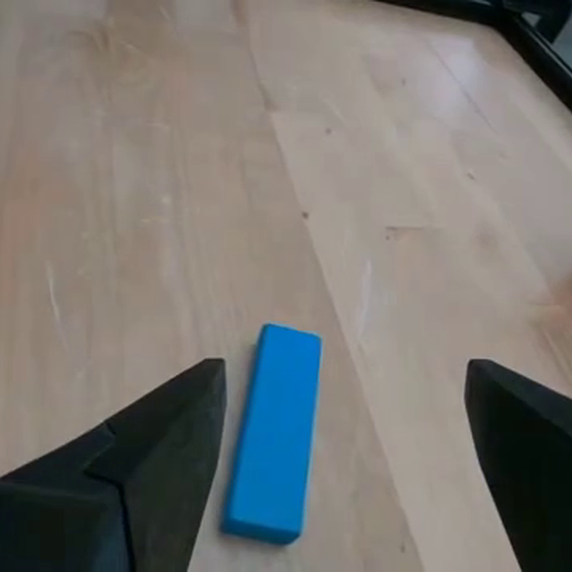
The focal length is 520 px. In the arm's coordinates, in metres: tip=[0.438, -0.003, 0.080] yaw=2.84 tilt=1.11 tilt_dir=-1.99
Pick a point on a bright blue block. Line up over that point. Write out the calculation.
Bright blue block: at (264, 510)
Where the gripper would land: (277, 502)
Error right in the picture ≈ -0.004 m
Error up in the picture ≈ -0.003 m
Picture right, in the arm's axes = (cos(yaw), sin(yaw)) = (cos(2.84), sin(2.84)) = (-0.955, 0.297)
Picture up, in the arm's axes = (-sin(yaw), cos(yaw)) = (-0.297, -0.955)
Move = error right · picture right + error up · picture up = -0.004 · (-0.955, 0.297) + (-0.003) · (-0.297, -0.955) = (0.005, 0.002) m
Target = tip + move = (0.438, -0.003) + (0.005, 0.002) = (0.443, -0.001) m
Length of the move = √(0.005² + 0.002²) = 0.005 m
Lined up already (within 0.02 m)? 0.005 < 0.02, so yes
